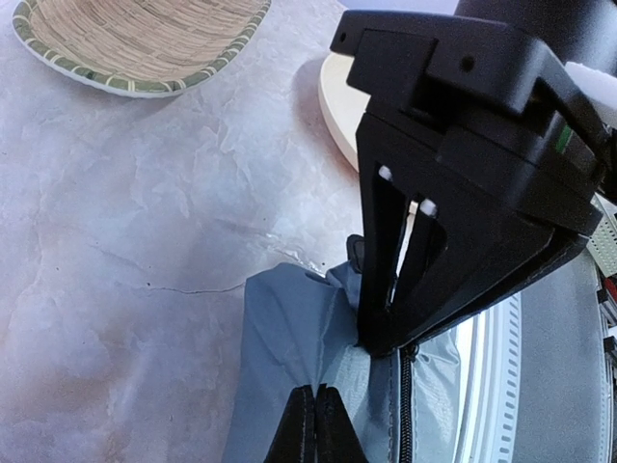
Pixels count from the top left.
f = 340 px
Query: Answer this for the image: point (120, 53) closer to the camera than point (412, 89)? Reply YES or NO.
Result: NO
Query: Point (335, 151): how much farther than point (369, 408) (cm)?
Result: Approximately 16.5 cm.
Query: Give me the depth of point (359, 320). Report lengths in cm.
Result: Around 11.9 cm.
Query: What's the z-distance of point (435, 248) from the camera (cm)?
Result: Looks like 8.9 cm.
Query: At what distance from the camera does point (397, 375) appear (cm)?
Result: The camera is 11.0 cm from point (397, 375).
